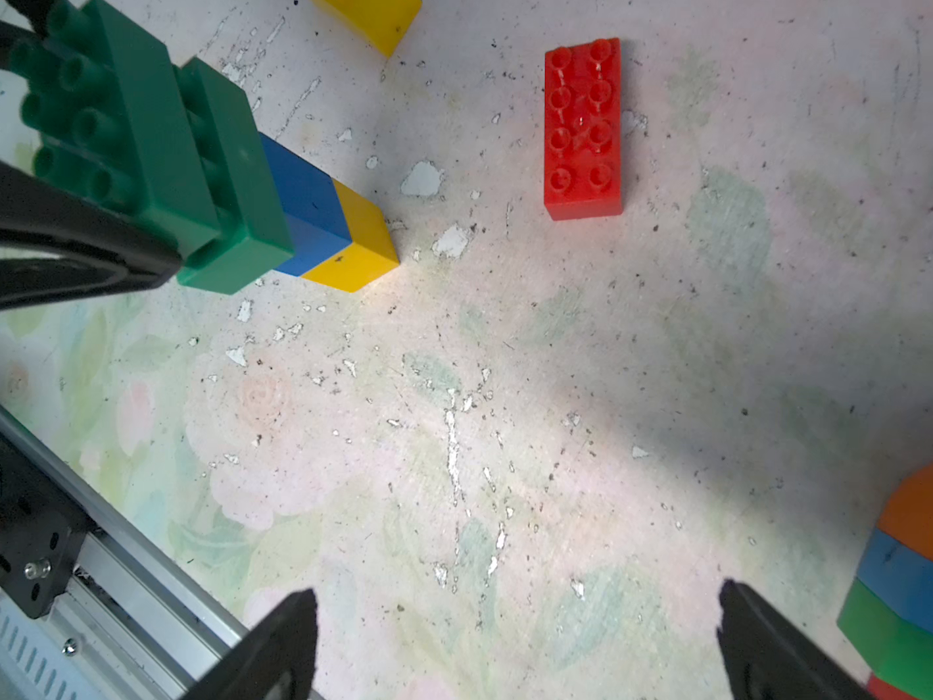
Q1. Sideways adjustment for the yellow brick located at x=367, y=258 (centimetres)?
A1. left by 6.7

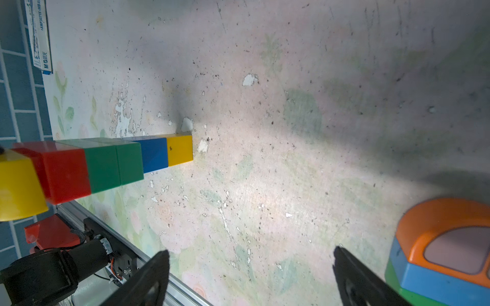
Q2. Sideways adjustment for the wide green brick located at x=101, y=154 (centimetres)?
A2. left by 11.0

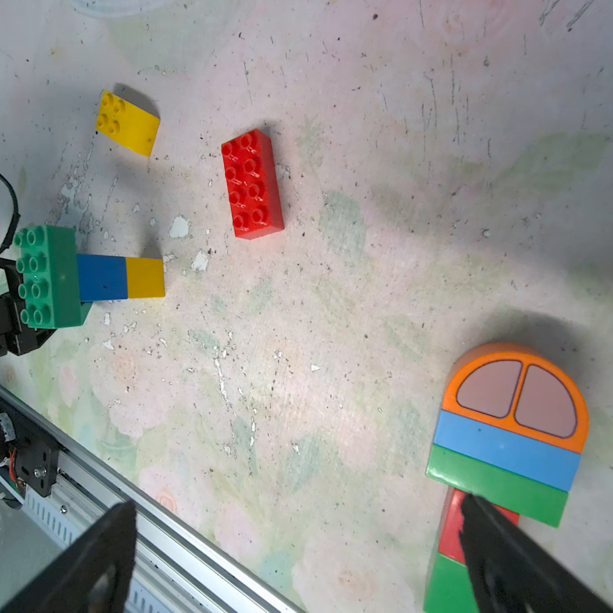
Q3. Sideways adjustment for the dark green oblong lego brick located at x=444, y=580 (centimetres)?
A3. right by 8.6

